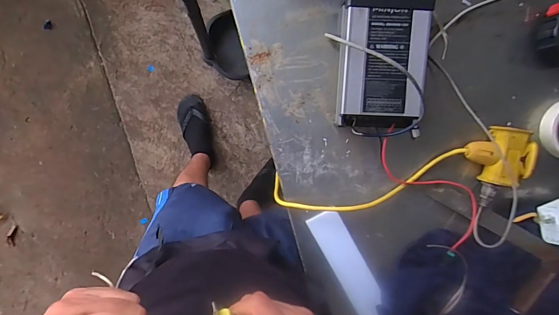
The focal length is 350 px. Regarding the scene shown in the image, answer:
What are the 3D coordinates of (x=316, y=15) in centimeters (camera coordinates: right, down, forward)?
(5.2, -20.0, 49.2)

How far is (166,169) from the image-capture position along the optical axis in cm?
128.2

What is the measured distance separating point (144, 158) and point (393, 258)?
1.02 meters

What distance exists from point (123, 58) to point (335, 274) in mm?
1112

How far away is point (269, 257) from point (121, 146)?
1047 mm

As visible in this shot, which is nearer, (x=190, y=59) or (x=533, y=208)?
(x=533, y=208)

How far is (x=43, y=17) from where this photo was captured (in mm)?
1226

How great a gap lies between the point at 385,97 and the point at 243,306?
0.33m

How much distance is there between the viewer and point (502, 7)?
522 mm

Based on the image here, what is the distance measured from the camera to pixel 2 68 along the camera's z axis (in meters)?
1.23

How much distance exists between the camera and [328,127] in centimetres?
51.6

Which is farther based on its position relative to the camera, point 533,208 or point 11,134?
point 11,134

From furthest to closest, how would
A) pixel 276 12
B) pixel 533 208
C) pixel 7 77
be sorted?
1. pixel 7 77
2. pixel 533 208
3. pixel 276 12

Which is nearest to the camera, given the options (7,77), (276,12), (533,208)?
(276,12)

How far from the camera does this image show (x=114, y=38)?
1249 mm

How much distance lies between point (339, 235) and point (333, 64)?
0.26m

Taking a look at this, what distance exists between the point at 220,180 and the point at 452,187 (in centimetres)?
91.2

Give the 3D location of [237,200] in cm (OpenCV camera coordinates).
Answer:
(-16.2, 16.3, 130.4)

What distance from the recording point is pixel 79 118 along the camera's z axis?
4.224 ft

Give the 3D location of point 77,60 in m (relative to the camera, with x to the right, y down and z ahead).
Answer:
(-0.745, -0.356, 1.247)

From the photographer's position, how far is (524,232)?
0.53m

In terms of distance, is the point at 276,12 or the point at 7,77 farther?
the point at 7,77

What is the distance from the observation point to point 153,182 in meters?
1.28
